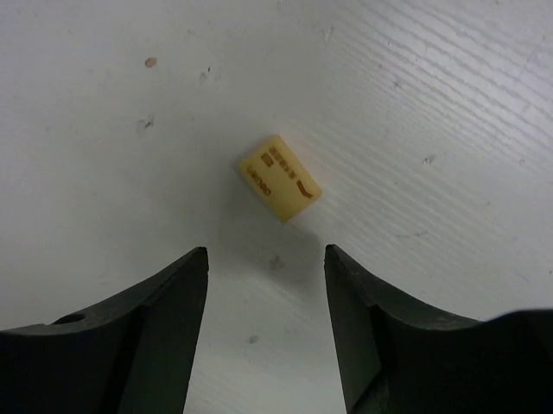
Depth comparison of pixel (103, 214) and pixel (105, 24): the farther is pixel (103, 214).
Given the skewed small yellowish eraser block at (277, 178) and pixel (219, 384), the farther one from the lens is pixel (219, 384).
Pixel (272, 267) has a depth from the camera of 16.8 centimeters.
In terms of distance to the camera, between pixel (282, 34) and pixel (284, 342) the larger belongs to pixel (284, 342).
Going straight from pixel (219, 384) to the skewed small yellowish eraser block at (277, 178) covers 12.5 centimeters.
